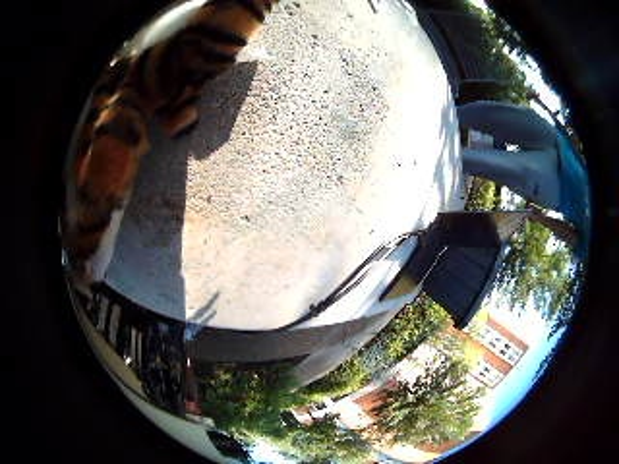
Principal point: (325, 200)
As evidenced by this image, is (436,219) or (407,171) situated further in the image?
(436,219)

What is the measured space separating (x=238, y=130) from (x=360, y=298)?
0.994 ft

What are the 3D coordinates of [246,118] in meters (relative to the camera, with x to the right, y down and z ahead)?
(-0.044, -0.054, 0.068)

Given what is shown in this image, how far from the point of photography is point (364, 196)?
0.140 meters

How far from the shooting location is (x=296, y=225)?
11.4 cm

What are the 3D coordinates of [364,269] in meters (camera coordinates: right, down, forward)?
(0.061, 0.081, 0.200)

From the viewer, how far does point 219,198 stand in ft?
0.254

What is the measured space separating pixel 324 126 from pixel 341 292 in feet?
0.673

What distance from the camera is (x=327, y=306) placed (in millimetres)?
161

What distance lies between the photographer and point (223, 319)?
4.43 inches

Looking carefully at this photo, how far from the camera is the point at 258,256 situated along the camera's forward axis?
0.352 ft

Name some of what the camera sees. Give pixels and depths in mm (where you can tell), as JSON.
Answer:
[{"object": "dark flat box", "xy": [474, 261]}, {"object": "grey table", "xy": [310, 174], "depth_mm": 103}]

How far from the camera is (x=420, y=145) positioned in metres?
0.165

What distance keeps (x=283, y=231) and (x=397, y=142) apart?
0.480ft

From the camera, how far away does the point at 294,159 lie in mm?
93

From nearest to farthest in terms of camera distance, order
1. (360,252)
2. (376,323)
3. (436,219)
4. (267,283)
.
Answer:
(267,283)
(360,252)
(436,219)
(376,323)

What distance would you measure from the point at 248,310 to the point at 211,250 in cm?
8.4

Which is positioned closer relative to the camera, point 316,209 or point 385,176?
point 316,209
